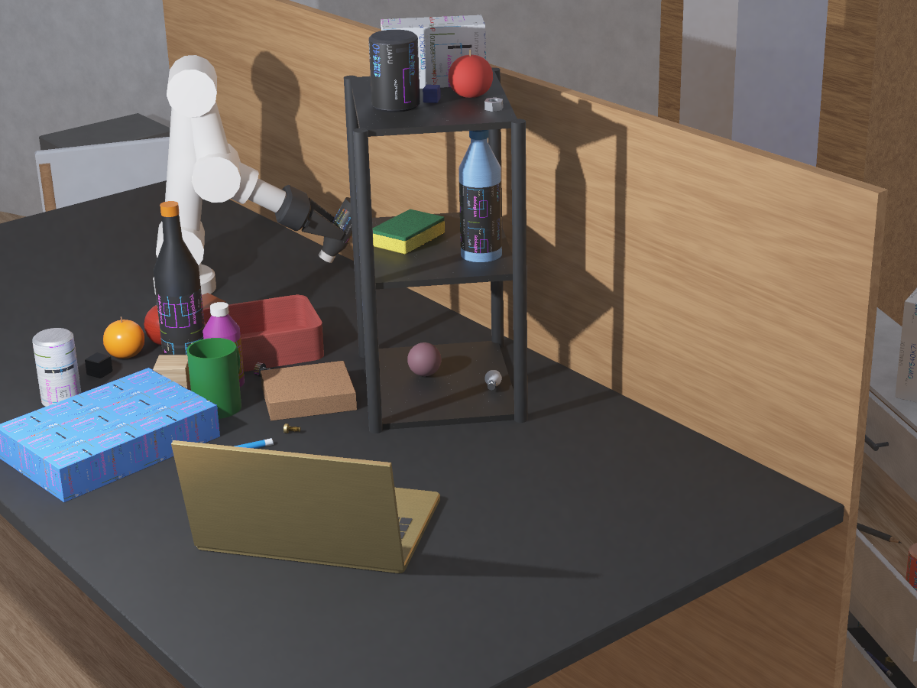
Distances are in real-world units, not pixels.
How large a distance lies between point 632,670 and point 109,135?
2862mm

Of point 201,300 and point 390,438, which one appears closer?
point 390,438

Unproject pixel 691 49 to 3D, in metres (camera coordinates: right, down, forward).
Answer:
(0.496, -0.625, 3.495)

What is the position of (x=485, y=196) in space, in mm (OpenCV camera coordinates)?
(42, -228, 2541)

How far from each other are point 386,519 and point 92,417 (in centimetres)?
61.5

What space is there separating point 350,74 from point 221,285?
47.6cm

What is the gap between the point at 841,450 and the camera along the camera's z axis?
2363mm

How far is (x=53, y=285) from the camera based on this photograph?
10.491ft

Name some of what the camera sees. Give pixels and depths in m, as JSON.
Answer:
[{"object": "cube", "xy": [431, 93], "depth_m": 2.523}]

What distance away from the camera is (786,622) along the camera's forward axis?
256.2 cm

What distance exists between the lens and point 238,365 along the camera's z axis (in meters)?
2.748

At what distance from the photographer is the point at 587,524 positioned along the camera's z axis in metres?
2.360

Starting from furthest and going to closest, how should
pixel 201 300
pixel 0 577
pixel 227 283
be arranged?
pixel 0 577
pixel 227 283
pixel 201 300

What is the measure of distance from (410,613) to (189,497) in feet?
1.152

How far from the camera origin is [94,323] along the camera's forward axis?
303.1 centimetres

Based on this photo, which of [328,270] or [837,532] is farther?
[328,270]

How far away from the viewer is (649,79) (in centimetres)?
467.2

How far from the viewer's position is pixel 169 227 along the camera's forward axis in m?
2.729
